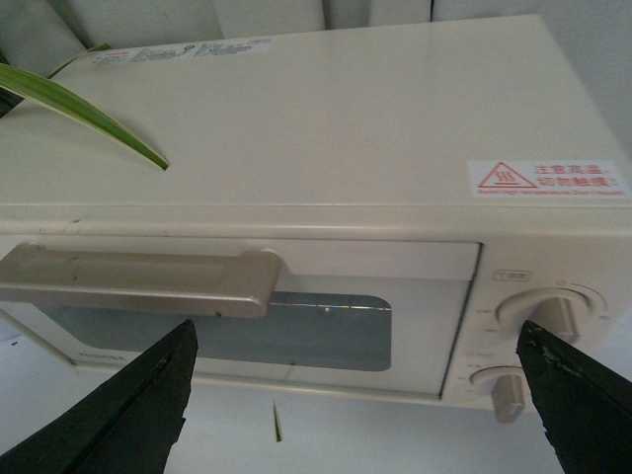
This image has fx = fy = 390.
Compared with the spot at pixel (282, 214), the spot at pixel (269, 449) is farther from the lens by 5.4 inches.
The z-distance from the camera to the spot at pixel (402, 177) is 6.5 inches.
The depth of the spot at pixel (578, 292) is 6.4 inches.
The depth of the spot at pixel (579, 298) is 6.4 inches.
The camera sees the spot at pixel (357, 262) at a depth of 6.4 inches.
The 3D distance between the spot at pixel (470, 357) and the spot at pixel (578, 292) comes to 2.7 inches.
